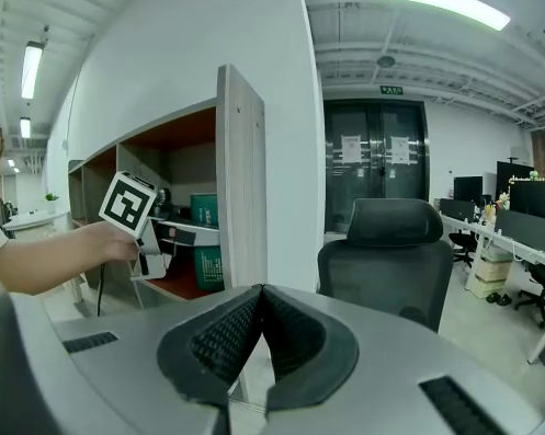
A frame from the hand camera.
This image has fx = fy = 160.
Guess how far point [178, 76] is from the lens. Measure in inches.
The camera is 12.3 in from point [178, 76].
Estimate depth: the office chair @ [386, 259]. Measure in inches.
Estimated at 21.0 in.
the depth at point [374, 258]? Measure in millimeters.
Depth: 546 mm.
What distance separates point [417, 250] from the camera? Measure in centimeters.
Approximately 50.3 cm.
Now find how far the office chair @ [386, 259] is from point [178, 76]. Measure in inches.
It comes to 34.6 in.
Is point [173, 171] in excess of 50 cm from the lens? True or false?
False
